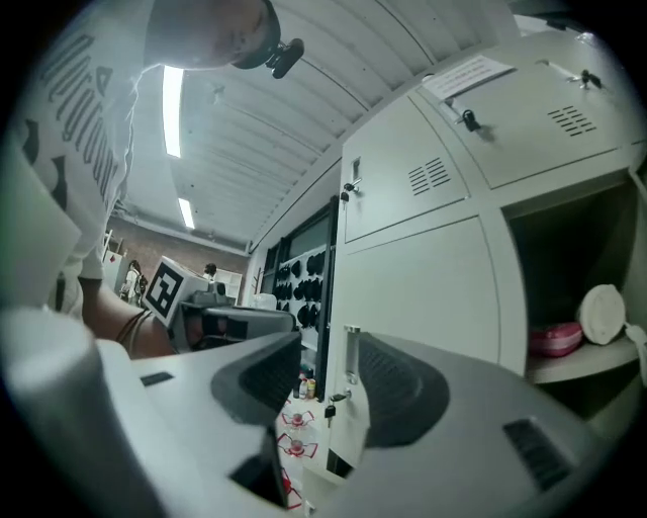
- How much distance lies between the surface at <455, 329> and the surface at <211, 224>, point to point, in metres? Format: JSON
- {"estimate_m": 4.53}
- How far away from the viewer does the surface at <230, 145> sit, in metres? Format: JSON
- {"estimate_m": 1.43}
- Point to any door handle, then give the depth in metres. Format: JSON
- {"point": [352, 354], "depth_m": 0.25}
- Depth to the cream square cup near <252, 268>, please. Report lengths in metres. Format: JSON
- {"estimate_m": null}
